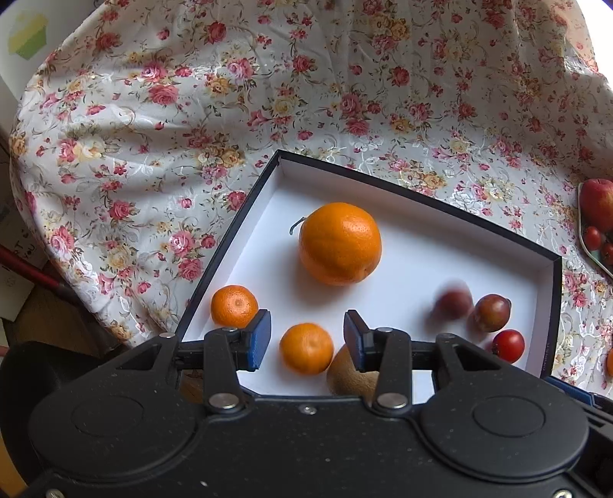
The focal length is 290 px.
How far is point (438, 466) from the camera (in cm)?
3.8
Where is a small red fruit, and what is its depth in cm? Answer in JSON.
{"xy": [507, 344], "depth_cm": 19.2}
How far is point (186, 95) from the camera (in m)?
0.226
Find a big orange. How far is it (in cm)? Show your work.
Pixel: (339, 244)
Edge pixels: (340, 202), (340, 285)
Size in the image = 285 - 202 = 83 px
Real size ≈ 6.3 cm
Distance = focal length × real size / size in the image = 290 × 6.3 / 83 = 22.0 cm
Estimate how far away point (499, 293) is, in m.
0.234
